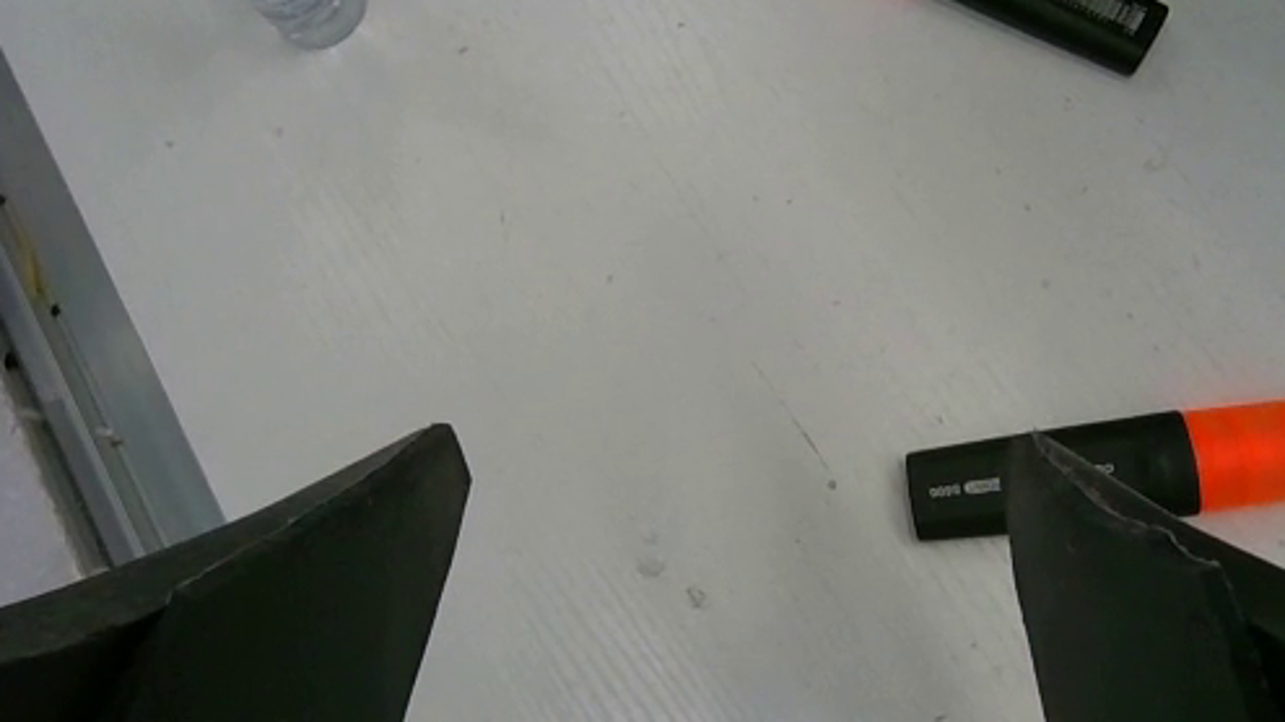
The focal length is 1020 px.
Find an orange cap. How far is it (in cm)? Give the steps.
Pixel: (1255, 448)
Opposite edges: (1250, 405), (1263, 503)
Apparent span = sqrt((1263 - 1250)**2 + (503 - 405)**2) = 99 px
Actual span ~ 2.5 cm
Depth = focal length * actual span / apparent span = 1020 * 2.5 / 99 = 25.8 cm
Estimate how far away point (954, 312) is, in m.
0.29
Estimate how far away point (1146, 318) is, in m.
0.28
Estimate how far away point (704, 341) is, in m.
0.30
